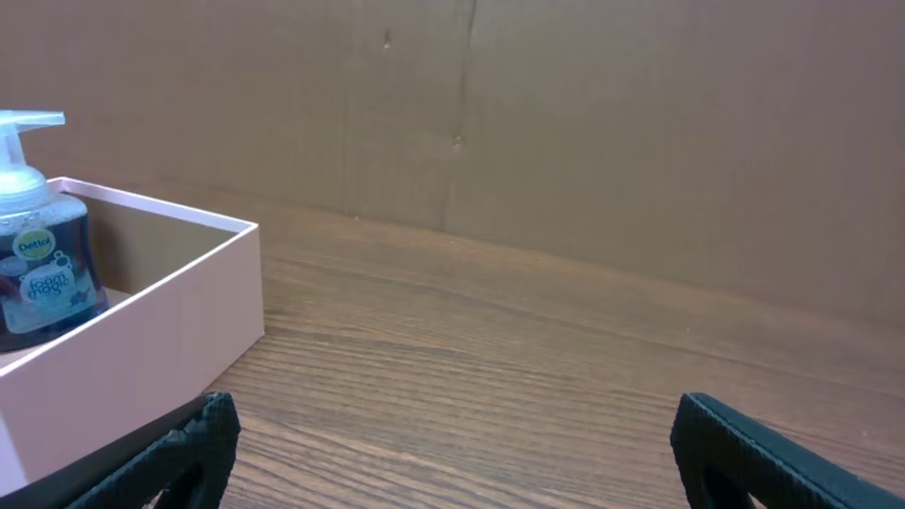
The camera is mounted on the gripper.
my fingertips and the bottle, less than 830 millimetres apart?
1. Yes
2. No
1
